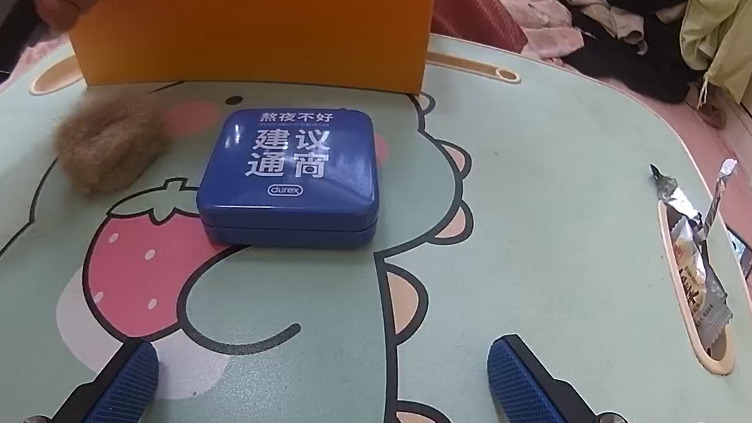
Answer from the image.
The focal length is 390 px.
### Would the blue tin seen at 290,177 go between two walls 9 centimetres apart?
yes

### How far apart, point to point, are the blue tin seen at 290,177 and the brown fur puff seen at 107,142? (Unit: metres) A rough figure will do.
Somewhere around 0.09 metres.

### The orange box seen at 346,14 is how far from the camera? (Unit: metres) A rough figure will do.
It's roughly 0.18 metres from the lens.

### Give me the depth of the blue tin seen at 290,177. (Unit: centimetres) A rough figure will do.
Around 14 centimetres.

